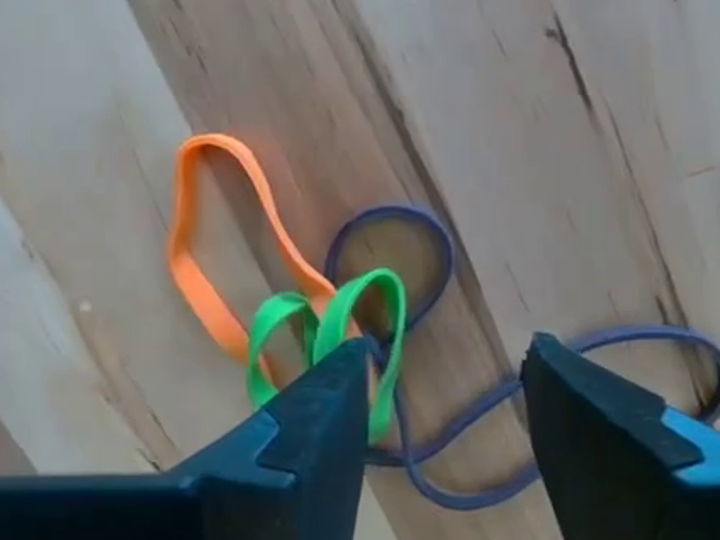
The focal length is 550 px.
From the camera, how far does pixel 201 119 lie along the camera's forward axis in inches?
4.50

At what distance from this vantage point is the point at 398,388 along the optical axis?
12.7 cm

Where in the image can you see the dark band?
(467, 421)

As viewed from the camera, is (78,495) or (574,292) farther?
(574,292)

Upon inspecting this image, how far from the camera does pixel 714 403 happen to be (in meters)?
0.114

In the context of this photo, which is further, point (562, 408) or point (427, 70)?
point (427, 70)

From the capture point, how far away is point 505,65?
0.100m

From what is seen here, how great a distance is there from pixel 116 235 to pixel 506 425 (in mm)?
99

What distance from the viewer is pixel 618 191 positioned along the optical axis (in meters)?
0.103

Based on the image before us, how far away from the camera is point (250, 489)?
43 millimetres

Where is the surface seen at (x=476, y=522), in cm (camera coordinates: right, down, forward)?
(2.9, 6.3, 13.6)

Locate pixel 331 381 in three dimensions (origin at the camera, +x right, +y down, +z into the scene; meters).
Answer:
(-0.004, 0.016, 0.082)

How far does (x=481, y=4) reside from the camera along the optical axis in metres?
0.097

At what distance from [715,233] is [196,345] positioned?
115 mm

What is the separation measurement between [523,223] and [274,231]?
5.1 cm

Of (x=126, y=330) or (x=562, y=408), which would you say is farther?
(x=126, y=330)

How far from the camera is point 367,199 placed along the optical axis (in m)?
0.113

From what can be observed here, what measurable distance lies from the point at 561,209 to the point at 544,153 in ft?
0.038
